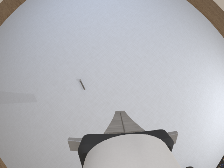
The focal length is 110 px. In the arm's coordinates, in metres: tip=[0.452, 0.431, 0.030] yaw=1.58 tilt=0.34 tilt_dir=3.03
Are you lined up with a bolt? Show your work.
Bolt: at (82, 84)
Where the gripper would land: (115, 111)
Gap right in the image ~ -0.086 m
Gap up in the image ~ 0.073 m
Image right, in the arm's axes = (cos(yaw), sin(yaw)) = (cos(1.58), sin(1.58)) = (-0.009, 1.000)
Image up, in the arm's axes = (-sin(yaw), cos(yaw)) = (-1.000, -0.009)
Move = gap right * image right + gap up * image up = -0.086 * (-0.009, 1.000) + 0.073 * (-1.000, -0.009) = (-0.072, -0.087) m
Target = tip + move = (0.452, 0.431) + (-0.072, -0.087) = (0.380, 0.344) m
Distance to move = sqrt((-0.072)**2 + (-0.087)**2) = 0.113 m
Lined up (within 0.02 m)? 0.113 >= 0.02, so no
